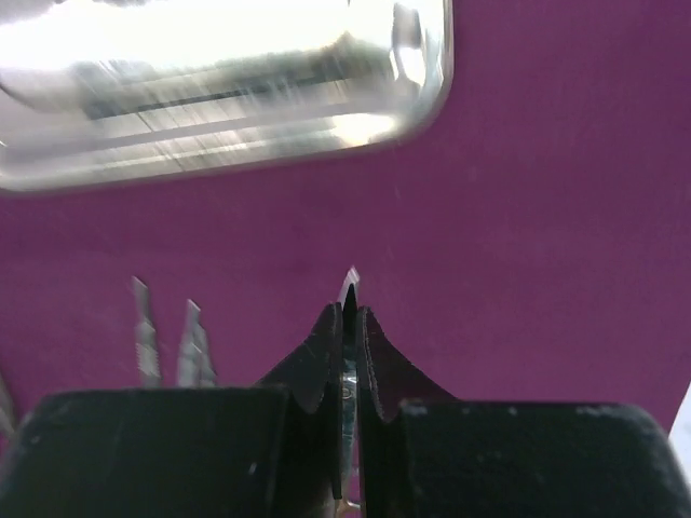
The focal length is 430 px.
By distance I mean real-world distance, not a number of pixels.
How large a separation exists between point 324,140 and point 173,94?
0.07 meters

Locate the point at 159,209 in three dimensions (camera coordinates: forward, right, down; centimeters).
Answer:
(22.0, -10.1, -2.9)

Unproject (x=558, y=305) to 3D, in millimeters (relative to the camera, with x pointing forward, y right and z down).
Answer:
(229, 111, 22)

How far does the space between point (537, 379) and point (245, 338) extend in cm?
17.5

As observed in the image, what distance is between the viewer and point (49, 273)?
9.47 inches

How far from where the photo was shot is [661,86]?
182 mm

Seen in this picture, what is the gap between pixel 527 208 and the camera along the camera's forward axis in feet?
0.68

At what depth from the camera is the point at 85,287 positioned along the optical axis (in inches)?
9.58

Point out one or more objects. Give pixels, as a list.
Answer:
- thin silver instrument (349, 283)

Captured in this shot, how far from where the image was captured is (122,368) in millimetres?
268

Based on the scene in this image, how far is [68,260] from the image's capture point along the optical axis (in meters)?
0.24

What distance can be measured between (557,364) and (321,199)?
16.6 cm

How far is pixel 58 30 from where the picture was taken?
18.6 centimetres

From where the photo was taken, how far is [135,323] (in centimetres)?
25.2

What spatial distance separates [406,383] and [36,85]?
8.80 inches

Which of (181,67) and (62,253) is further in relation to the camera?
(62,253)

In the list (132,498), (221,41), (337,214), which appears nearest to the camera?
(132,498)

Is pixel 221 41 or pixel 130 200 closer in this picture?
pixel 221 41
